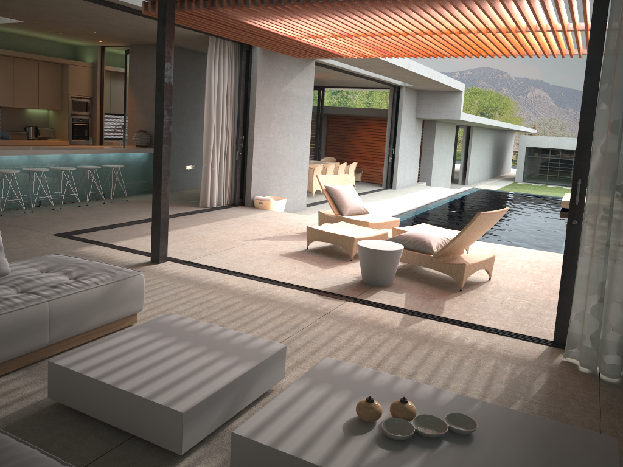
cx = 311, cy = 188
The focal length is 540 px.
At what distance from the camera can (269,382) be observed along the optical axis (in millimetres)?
3011

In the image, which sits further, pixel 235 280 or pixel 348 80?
pixel 348 80

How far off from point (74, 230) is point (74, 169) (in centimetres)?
194

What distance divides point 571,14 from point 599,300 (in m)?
2.97

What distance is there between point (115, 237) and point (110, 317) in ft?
10.9

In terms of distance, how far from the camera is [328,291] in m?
5.11

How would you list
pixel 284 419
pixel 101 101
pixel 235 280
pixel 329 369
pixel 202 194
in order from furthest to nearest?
pixel 101 101 → pixel 202 194 → pixel 235 280 → pixel 329 369 → pixel 284 419

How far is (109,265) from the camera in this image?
402 centimetres

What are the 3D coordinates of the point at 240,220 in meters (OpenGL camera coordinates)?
(-1.13, -0.51, -8.50)

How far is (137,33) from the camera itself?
31.0ft

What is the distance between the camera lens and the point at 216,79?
9.27m

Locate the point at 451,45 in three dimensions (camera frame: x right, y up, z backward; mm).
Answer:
(2013, 2055, -7749)

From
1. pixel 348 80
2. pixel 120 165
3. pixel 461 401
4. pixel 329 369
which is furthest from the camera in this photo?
pixel 348 80

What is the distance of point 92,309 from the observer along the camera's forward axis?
3.53 metres

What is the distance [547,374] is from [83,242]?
514 centimetres

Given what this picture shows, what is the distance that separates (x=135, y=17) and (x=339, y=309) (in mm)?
5590

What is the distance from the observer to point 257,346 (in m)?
3.10

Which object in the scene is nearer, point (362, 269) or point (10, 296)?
point (10, 296)

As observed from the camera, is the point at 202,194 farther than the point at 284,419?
Yes

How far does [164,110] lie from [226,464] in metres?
3.82

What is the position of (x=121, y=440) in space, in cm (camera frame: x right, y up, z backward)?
(-90, -119, -255)

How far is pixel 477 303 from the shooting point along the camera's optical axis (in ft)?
16.5

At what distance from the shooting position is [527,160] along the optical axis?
103 ft
